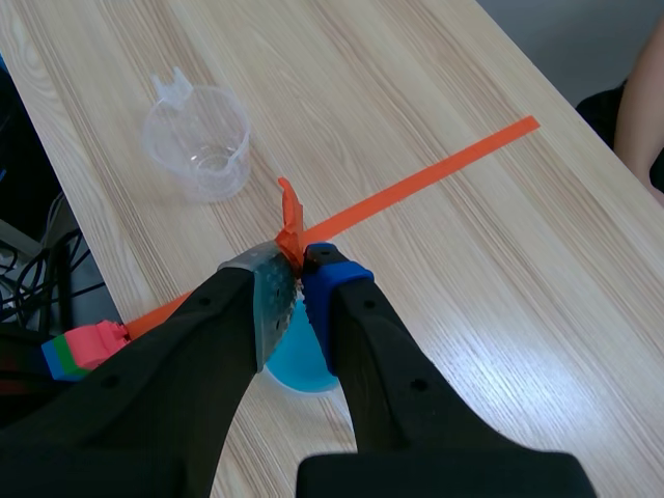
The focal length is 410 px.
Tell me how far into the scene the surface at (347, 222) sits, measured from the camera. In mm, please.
443 mm
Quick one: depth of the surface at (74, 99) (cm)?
45.8 cm
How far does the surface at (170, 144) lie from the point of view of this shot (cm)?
41.6 cm
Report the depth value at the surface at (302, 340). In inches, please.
14.9 in
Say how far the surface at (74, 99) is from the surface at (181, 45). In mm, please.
141 mm
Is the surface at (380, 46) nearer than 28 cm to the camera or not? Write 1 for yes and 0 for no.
0
